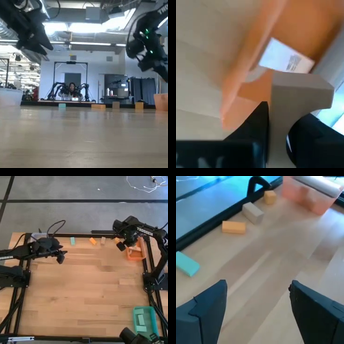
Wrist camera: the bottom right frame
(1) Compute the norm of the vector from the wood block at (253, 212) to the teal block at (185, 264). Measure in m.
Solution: Looks like 0.233 m.
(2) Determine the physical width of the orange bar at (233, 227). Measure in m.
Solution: Around 0.033 m across.
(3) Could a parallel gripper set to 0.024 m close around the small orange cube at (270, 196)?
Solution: no
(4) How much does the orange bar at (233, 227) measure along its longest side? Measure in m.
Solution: It's 0.064 m long.
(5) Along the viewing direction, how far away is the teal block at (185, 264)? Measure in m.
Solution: The teal block at (185, 264) sits about 0.320 m away.
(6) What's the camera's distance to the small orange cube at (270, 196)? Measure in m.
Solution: 0.483 m.
